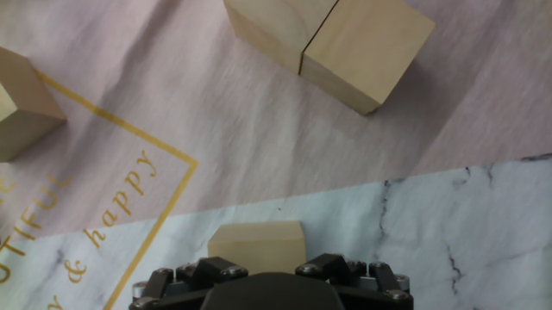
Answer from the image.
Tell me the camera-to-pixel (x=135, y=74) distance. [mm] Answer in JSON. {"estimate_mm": 300}
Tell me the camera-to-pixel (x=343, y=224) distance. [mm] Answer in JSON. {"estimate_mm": 296}
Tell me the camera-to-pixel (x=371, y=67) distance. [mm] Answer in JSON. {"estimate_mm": 241}
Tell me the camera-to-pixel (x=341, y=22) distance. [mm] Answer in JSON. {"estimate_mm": 242}
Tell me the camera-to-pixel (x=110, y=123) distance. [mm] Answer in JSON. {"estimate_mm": 299}
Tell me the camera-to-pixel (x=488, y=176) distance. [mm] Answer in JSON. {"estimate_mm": 297}
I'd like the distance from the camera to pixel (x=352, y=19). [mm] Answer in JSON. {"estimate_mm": 241}
